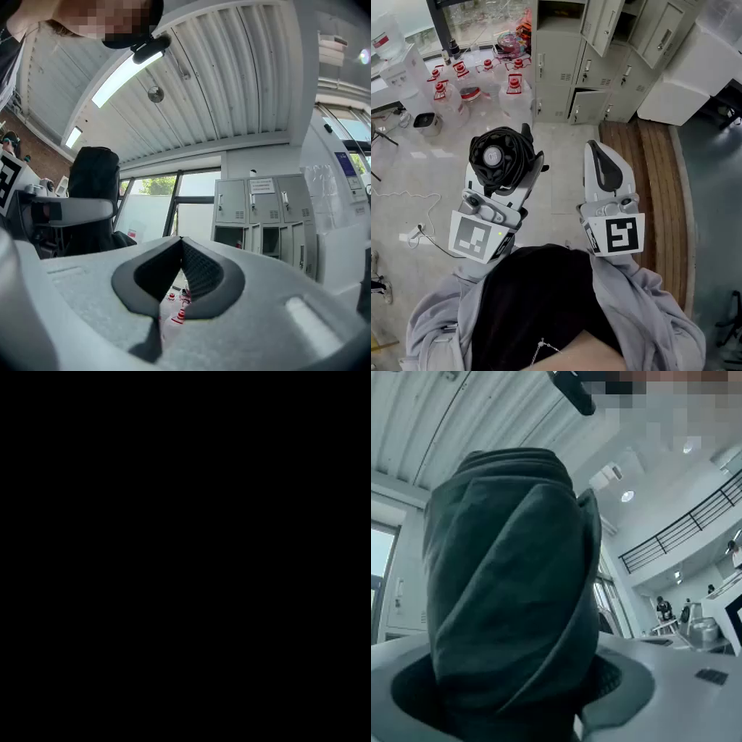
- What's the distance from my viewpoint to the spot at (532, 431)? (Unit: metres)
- roughly 1.40 metres
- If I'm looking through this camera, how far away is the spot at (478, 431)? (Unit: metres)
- roughly 1.21 metres
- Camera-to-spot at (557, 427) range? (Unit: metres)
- roughly 1.45 metres
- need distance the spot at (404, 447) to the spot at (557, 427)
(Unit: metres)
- roughly 1.45 metres
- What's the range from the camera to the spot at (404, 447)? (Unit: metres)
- roughly 1.02 metres
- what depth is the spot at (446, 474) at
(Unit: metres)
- roughly 1.43 metres
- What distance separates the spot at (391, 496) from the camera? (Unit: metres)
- roughly 1.16 metres
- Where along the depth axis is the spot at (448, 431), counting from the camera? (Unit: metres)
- roughly 1.10 metres
